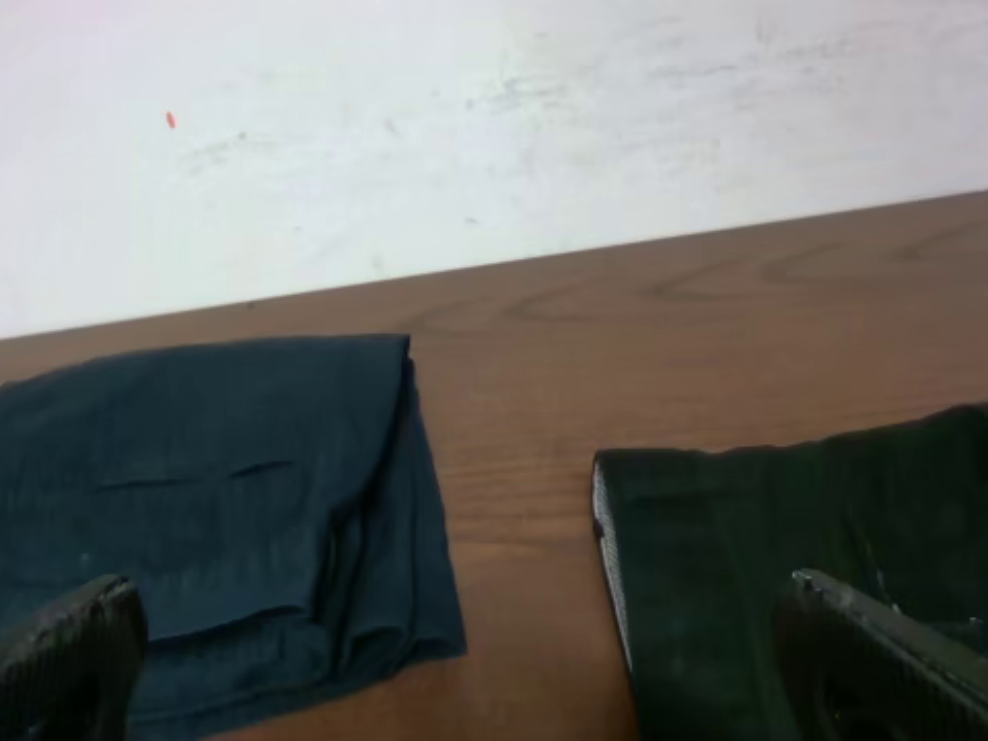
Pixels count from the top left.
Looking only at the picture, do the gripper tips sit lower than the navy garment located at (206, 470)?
yes
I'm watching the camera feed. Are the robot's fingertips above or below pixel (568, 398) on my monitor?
below
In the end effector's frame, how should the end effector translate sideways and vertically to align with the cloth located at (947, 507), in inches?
right 8; down 4
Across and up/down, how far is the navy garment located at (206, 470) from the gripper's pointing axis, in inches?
left 5; down 4
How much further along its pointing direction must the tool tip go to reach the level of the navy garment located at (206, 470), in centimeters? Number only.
19
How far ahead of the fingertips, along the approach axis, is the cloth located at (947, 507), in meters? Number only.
0.16
